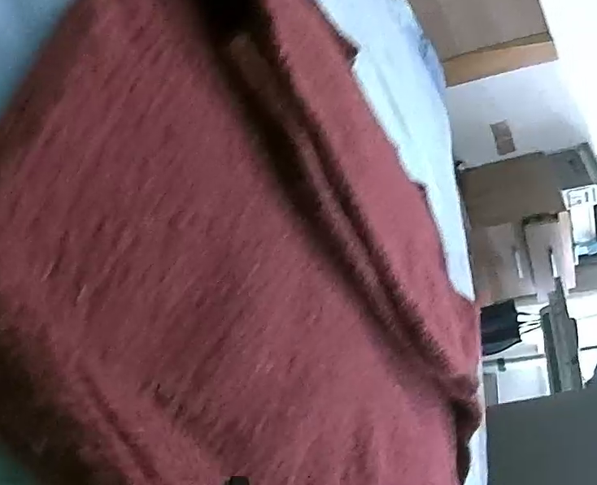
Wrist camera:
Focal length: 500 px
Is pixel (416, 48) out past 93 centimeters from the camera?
Yes.
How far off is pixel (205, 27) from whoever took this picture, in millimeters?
Roughly 207 millimeters.
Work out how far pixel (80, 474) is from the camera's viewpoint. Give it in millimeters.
Roughly 78 millimeters.
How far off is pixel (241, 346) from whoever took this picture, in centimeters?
Roughly 17.4 centimeters.
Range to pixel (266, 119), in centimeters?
Roughly 22.2 centimeters.
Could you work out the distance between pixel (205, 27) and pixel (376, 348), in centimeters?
Roughly 18.6 centimeters.
